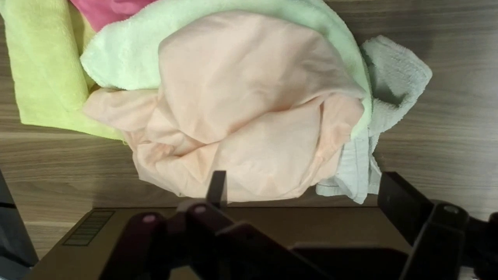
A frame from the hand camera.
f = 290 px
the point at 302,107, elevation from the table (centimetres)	15.0
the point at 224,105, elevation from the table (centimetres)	9.8
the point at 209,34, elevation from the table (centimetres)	10.0
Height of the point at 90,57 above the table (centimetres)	4.1
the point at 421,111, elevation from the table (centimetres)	0.0
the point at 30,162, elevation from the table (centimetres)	0.0
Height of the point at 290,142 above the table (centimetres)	13.5
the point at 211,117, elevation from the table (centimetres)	9.0
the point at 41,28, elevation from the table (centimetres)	4.6
